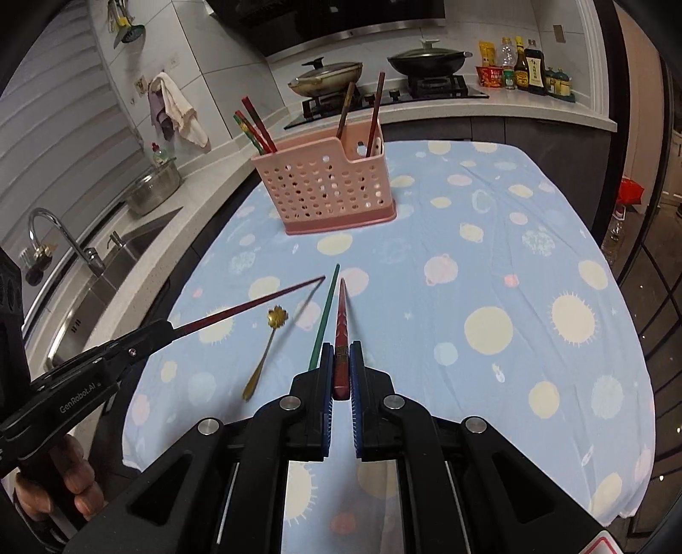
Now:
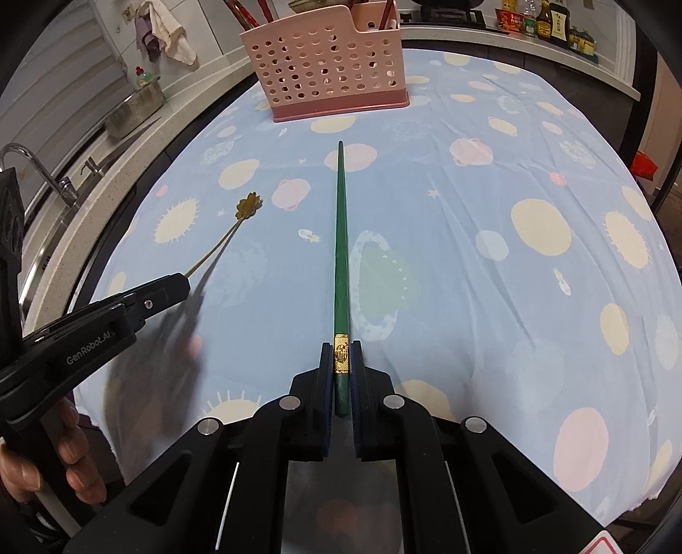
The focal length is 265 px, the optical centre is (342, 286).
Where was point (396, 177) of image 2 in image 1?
[382, 302]
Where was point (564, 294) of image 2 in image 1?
[498, 382]
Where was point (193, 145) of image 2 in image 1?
[218, 246]
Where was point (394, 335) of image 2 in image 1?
hidden
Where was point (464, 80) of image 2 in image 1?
[444, 176]
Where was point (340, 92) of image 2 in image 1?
[339, 212]
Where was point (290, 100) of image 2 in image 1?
[298, 218]
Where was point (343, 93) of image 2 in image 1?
[341, 213]
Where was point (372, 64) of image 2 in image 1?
[362, 188]
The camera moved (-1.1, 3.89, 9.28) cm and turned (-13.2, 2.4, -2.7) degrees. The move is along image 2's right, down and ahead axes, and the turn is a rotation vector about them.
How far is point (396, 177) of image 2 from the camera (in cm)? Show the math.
Same point in image 1: (382, 302)
Lens distortion: too large to triangulate
Depth by eye ≈ 19.4 cm
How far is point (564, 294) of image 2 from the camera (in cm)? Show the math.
Same point in image 1: (498, 382)
Lens distortion: too large to triangulate
Depth by eye ≈ 12.1 cm
